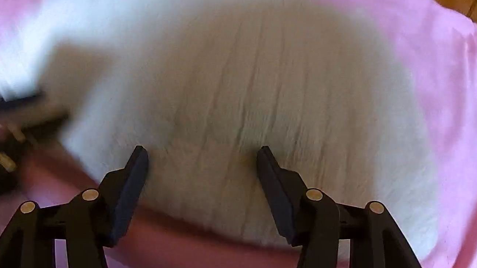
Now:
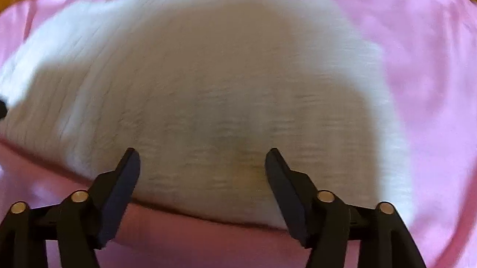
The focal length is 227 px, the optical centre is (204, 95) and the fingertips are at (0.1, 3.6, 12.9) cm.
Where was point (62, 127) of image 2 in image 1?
[74, 123]
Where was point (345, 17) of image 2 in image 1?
[376, 34]
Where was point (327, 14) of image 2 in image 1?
[360, 28]
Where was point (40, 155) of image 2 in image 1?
[50, 155]
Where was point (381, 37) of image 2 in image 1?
[409, 61]
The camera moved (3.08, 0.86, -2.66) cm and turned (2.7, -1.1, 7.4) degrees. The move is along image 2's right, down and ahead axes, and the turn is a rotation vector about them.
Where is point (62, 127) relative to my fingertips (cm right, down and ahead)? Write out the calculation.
In image 1: (74, 123)
Lens distortion: large, but it mostly cancels out here
With the camera's turn undone = (74, 123) rotated by (-2.7, 1.1, -7.4) degrees = (84, 150)
Disparity in y = 150 - 127 = 23 px
Pixels from centre = 150 - 95 = 55 px
Depth = (focal length · move down - pixels from centre · move ahead) / disparity = (227 · 0.86 - 55 · (-2.66)) / 23 = (195.22 - (-146.3)) / 23 = 341.52 / 23 = 14.8 cm
Right of the camera ≈ -10.9 cm
Down from the camera ≈ 2.5 cm
Offset = (right, down, depth) - fingertips = (-10.9, 2.5, 14.8) - (0.1, 3.6, 12.9) = (-11.0, -1.1, 1.9) cm
Between the fingers? no
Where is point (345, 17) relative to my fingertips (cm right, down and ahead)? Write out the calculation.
In image 1: (376, 34)
Lens distortion: too large to triangulate
Depth ≈ 21.4 cm
Right of the camera ≈ 16.3 cm
Down from the camera ≈ -9.0 cm
Offset = (right, down, depth) - fingertips = (16.3, -9.0, 21.4) - (0.1, 3.6, 12.9) = (16.2, -12.6, 8.5) cm
Between the fingers? no
